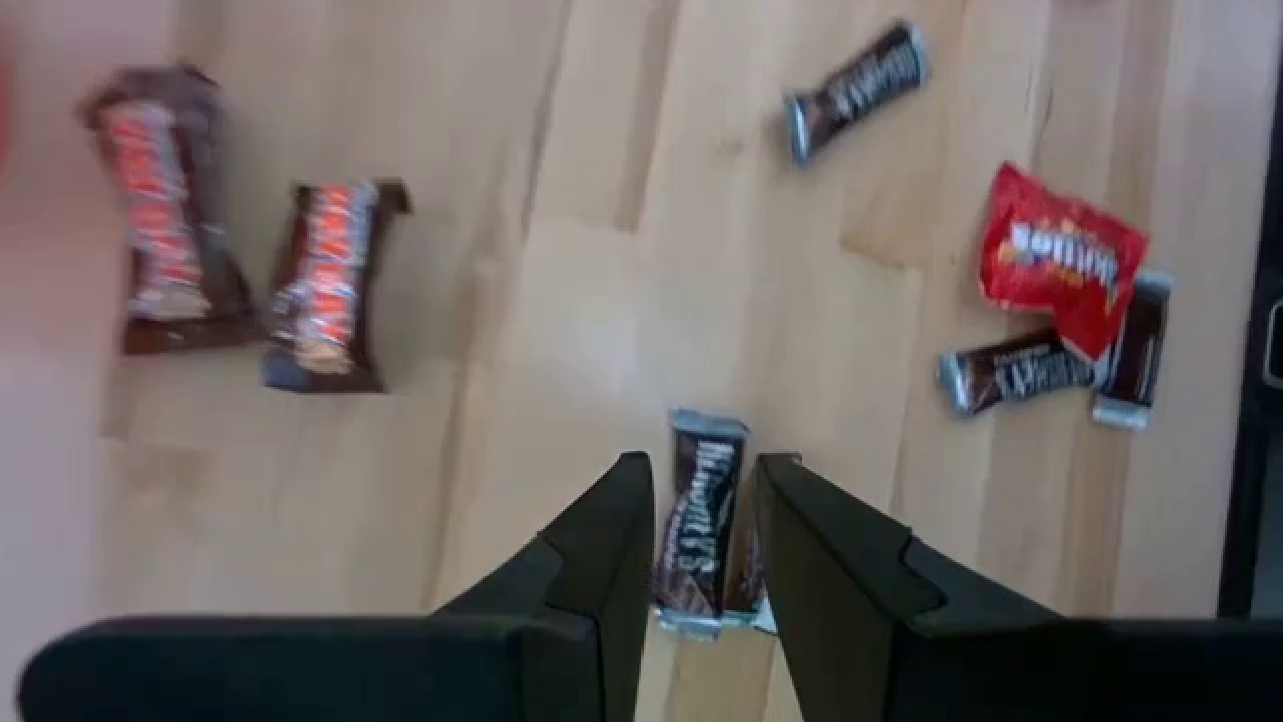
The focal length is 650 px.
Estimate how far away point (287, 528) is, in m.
0.23
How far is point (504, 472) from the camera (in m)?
0.25
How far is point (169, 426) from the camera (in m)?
0.23
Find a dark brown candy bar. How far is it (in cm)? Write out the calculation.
Position in the image: (317, 362)
Opposite edges: (320, 391), (350, 184)
Apparent size = √((350 - 320)² + (391 - 184)²) = 209 px
Actual size ≈ 7.3 cm
Distance = focal length · actual size / apparent size = 650 · 7.3 / 209 = 22.7 cm
